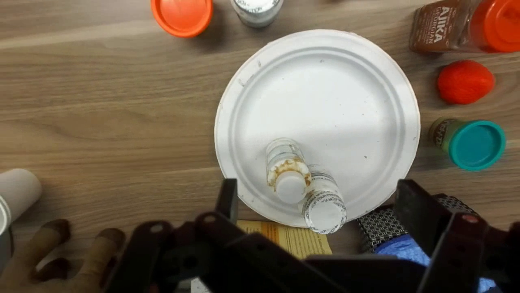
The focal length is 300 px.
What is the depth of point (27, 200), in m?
0.333
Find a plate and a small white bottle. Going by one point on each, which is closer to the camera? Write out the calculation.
Plate: at (320, 90), depth: about 32.2 cm
Small white bottle: at (287, 170), depth: about 26.4 cm
Comparison: 26.4 < 32.2
Answer: small white bottle
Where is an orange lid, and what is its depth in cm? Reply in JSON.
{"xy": [183, 15], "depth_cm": 24.0}
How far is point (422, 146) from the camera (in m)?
0.343
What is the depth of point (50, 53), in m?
0.312
